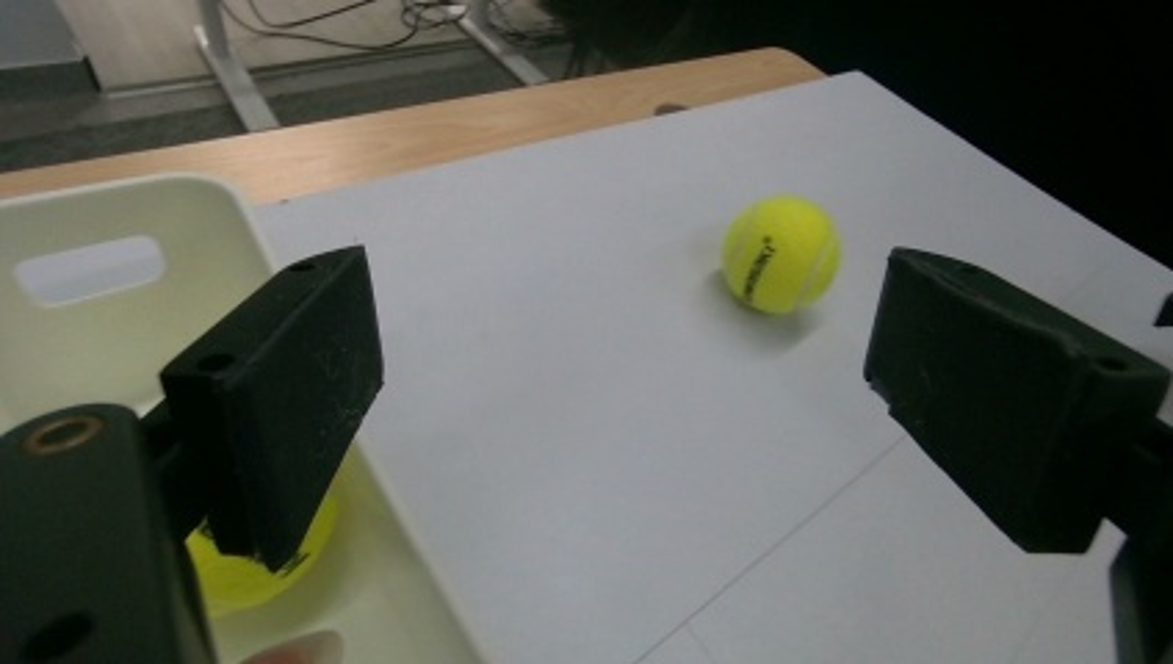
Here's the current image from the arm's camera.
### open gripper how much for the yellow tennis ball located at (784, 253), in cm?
6.2

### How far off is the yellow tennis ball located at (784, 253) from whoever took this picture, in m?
0.321

